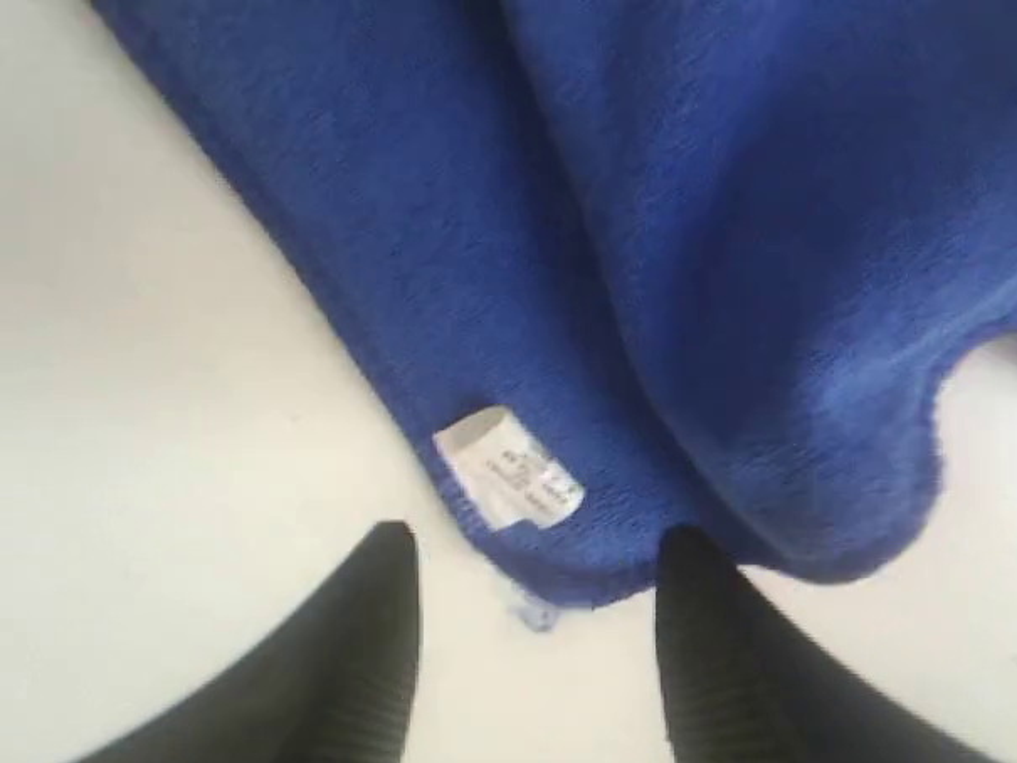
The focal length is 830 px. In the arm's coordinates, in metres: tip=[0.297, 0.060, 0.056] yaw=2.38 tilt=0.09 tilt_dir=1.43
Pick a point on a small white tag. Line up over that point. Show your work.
Small white tag: at (508, 476)
Where the gripper would land: (519, 438)
Offset right in the picture ~ -0.002 m
Offset up in the picture ~ -0.008 m
Picture right, in the arm's axes = (cos(yaw), sin(yaw)) = (cos(2.38), sin(2.38)) = (-0.724, 0.690)
Picture up, in the arm's axes = (-sin(yaw), cos(yaw)) = (-0.690, -0.724)
Move = offset right * picture right + offset up * picture up = -0.002 * (-0.724, 0.690) + (-0.008) * (-0.690, -0.724) = (0.007, 0.004) m
Goal = tip + move = (0.297, 0.060) + (0.007, 0.004) = (0.304, 0.064) m
Distance to move = sqrt(0.007**2 + 0.004**2) = 0.008 m
Lined up already (within 0.02 m)? 0.008 < 0.02, so yes
